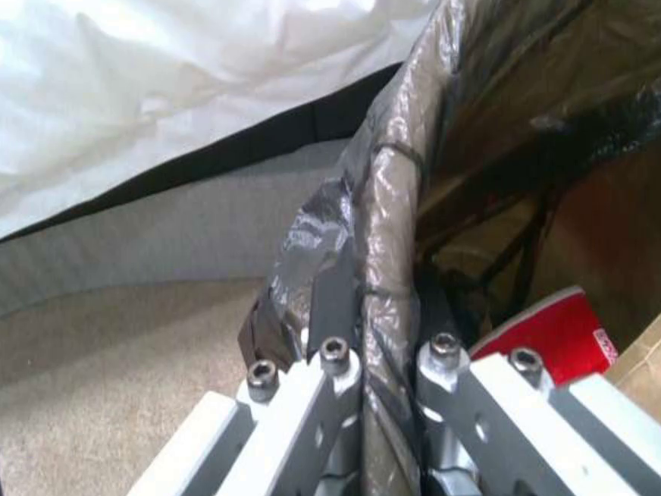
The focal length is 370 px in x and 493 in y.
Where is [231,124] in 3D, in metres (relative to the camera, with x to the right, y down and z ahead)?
(-0.110, -0.103, 0.413)

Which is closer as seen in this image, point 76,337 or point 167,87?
point 167,87

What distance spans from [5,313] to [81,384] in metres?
0.214

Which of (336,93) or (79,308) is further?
(79,308)

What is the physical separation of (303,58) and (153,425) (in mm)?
450

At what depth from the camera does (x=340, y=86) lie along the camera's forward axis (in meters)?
0.400

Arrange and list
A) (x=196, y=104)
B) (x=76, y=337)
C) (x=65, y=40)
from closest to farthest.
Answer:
(x=65, y=40) → (x=196, y=104) → (x=76, y=337)

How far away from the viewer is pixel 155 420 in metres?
0.553

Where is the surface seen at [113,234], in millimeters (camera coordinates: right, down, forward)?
(-348, -16, 596)

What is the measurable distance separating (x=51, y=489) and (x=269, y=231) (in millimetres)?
411

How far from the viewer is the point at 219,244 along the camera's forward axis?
1.979 ft

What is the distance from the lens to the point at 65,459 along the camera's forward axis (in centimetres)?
54.4

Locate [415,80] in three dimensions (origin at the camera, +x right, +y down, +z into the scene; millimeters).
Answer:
(30, -44, 128)

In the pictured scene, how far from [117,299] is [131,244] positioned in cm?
11.4

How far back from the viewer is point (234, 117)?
0.408 m

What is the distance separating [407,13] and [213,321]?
0.469 m

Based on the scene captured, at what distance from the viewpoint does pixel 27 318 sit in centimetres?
67.1

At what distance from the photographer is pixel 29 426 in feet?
1.885

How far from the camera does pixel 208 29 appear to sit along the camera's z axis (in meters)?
0.334

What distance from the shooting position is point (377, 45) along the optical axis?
1.201 feet

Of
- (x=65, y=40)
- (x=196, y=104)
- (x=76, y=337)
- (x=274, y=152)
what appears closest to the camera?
(x=65, y=40)

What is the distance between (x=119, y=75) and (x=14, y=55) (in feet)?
0.251

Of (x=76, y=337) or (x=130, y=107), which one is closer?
(x=130, y=107)
